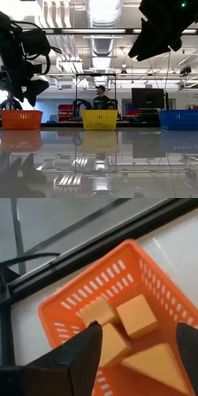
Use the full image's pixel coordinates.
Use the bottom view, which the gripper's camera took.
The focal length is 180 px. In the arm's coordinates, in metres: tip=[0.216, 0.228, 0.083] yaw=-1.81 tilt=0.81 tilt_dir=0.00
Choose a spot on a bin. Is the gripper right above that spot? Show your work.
Bin: at (63, 317)
Going straight down, the gripper lands at: (150, 344)
Error right in the image ≈ -0.088 m
Error up in the image ≈ 0.032 m
Image right, in the arm's axes = (cos(yaw), sin(yaw)) = (cos(-1.81), sin(-1.81)) = (-0.237, -0.972)
Image up, in the arm's axes = (-sin(yaw), cos(yaw)) = (0.972, -0.237)
Move = error right × image right + error up × image up = -0.088 × (-0.237, -0.972) + 0.032 × (0.972, -0.237) = (0.052, 0.078) m
New position = tip + move = (0.216, 0.228) + (0.052, 0.078) = (0.268, 0.306) m
Length of the move = √(0.052² + 0.078²) = 0.094 m
Lined up (within 0.02 m)? 0.094 ≥ 0.02, so no
